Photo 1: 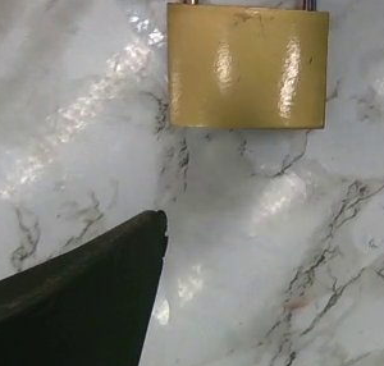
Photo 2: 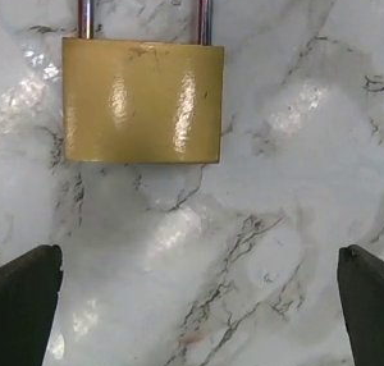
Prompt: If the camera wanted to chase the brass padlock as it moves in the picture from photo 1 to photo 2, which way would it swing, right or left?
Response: Left

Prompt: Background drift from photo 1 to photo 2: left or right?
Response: Left

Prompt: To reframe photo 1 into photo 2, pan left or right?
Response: Right

